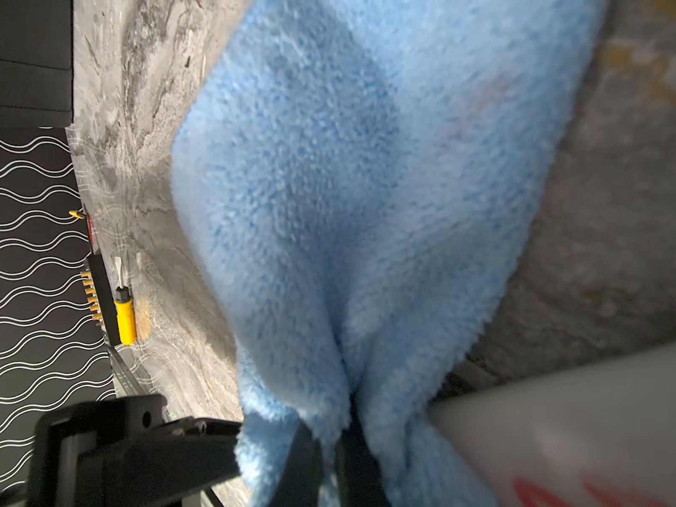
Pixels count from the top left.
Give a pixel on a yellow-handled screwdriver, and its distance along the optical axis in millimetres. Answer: (124, 315), 375 mm
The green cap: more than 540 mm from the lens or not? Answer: I can't tell, because I don't see any green cap.
